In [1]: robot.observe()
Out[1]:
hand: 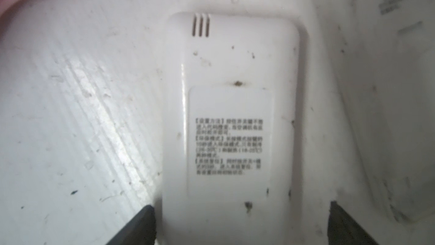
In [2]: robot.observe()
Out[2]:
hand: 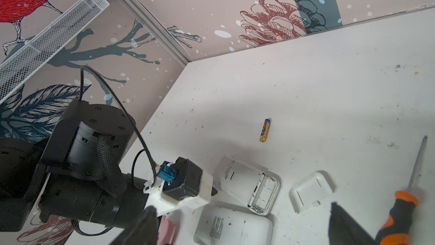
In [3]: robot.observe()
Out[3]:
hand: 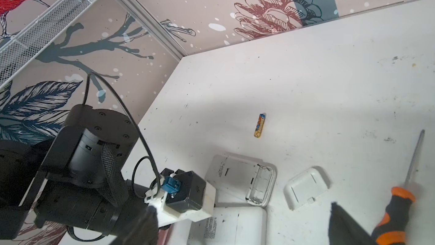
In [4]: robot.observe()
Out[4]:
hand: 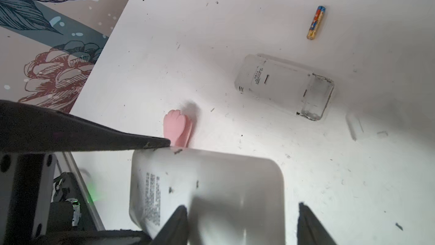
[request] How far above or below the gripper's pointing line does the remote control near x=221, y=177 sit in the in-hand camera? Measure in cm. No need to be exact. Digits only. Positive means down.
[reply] -2
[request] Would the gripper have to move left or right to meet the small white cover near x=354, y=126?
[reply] right
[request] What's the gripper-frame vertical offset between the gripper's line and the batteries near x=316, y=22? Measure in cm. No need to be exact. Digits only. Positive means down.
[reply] -5
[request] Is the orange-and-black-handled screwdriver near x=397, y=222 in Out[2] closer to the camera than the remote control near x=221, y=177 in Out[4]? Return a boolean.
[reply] false
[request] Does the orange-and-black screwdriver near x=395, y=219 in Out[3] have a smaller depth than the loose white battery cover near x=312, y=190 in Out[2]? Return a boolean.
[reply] true
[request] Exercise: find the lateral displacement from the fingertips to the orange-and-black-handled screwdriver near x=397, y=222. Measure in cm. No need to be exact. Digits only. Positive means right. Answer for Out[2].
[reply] 15
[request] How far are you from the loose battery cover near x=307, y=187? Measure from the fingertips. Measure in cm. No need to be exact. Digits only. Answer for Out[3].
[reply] 21
